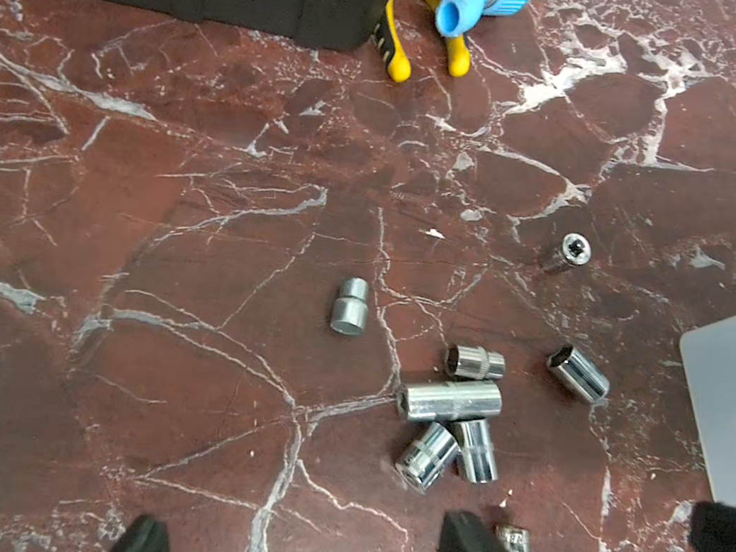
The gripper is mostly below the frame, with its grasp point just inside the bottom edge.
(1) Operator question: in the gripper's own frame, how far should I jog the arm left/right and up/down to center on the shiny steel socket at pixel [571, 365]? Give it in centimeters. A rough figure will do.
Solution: 14 cm to the right and 6 cm down
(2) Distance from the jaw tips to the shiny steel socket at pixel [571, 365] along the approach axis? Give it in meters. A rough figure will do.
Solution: 0.13 m
